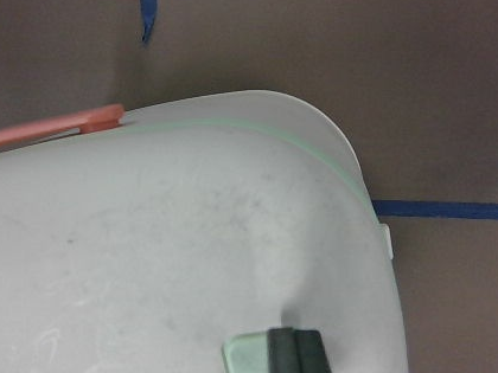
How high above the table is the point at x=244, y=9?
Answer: 0 mm
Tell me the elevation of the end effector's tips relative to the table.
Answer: 182 mm
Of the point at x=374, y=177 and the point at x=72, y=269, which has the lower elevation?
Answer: the point at x=374, y=177
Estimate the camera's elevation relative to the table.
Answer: 323 mm
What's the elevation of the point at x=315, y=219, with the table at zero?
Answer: 176 mm
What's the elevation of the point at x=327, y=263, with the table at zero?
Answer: 178 mm
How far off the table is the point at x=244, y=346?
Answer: 184 mm
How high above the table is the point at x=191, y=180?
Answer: 177 mm
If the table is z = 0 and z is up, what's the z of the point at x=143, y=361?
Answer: 185 mm
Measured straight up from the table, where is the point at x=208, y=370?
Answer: 184 mm
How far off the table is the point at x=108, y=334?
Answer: 185 mm
